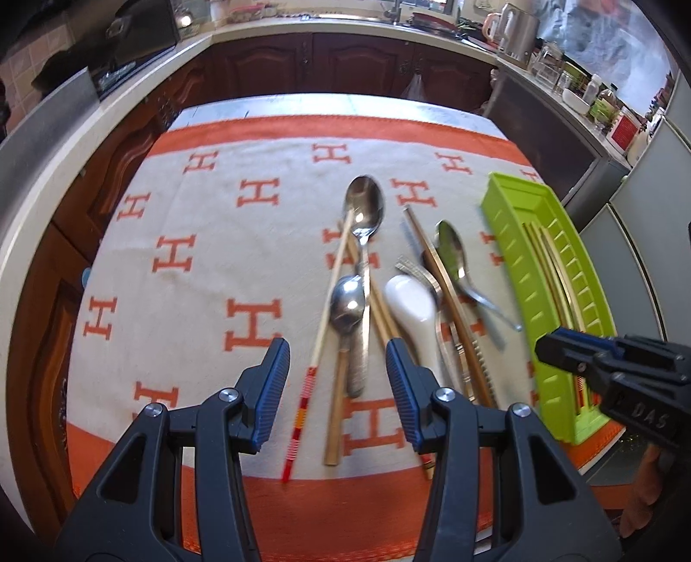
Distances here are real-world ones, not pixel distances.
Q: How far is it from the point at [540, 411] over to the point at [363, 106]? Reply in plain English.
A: It's about 50.7cm.
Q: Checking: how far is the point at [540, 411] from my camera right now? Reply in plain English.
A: The point at [540, 411] sits about 16.8cm away.
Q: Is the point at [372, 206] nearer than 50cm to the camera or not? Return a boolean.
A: true
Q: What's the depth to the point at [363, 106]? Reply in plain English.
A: Somewhere near 40.6cm.
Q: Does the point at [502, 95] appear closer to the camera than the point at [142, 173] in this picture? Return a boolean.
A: false
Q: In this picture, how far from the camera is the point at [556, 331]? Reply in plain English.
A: Its depth is about 13.3cm.
